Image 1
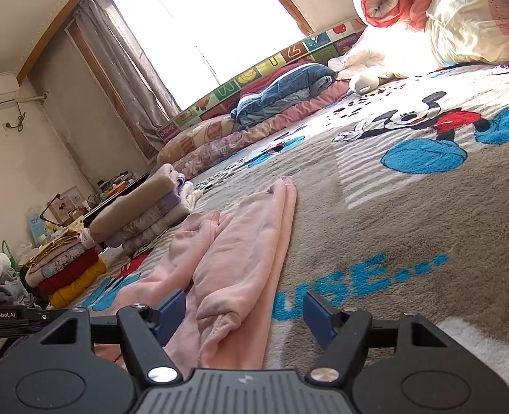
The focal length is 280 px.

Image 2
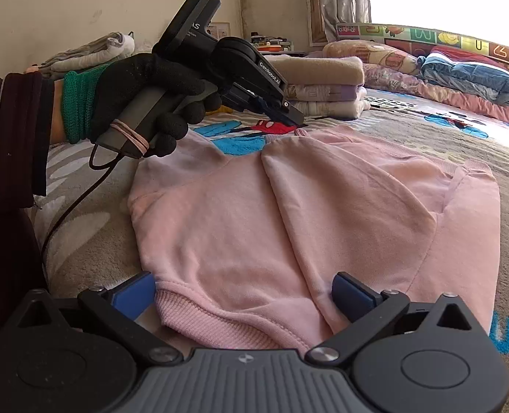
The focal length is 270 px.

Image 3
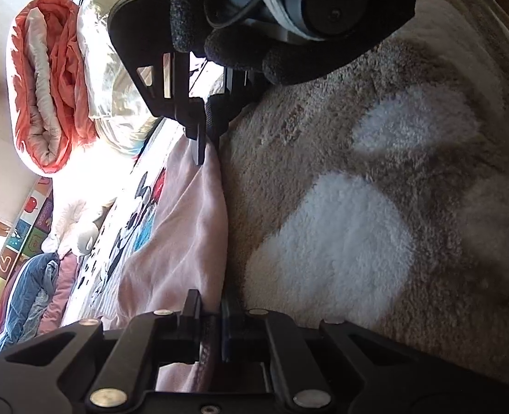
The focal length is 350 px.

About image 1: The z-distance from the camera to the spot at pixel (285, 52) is 154.5cm.
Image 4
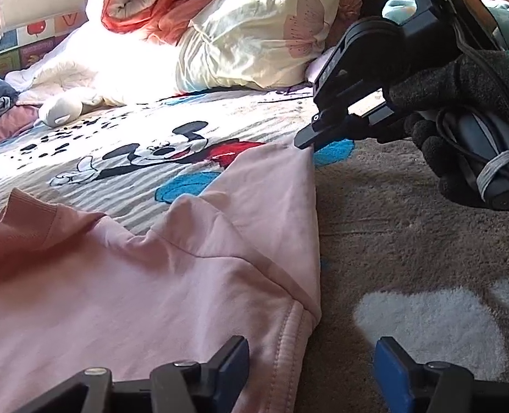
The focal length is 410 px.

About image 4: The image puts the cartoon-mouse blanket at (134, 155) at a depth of 53.1cm.
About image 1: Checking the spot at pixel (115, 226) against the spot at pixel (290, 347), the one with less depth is the spot at pixel (290, 347).
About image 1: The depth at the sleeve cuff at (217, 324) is 15.3cm.
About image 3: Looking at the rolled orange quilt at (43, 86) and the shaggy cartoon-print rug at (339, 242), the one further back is the rolled orange quilt.
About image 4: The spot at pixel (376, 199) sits 30.0cm from the camera.
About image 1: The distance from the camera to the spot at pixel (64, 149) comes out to 214.0cm.
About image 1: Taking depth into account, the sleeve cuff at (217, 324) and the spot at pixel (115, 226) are 52.7cm apart.
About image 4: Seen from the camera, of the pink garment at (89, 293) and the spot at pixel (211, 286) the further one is the pink garment at (89, 293).
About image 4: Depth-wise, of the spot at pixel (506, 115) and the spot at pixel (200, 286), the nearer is the spot at pixel (506, 115).
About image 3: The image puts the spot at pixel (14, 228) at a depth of 146.9cm.
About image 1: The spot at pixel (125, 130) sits 200.9cm from the camera.
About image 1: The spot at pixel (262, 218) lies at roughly 29.5cm from the camera.
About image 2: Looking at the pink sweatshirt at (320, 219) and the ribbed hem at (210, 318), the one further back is the pink sweatshirt.
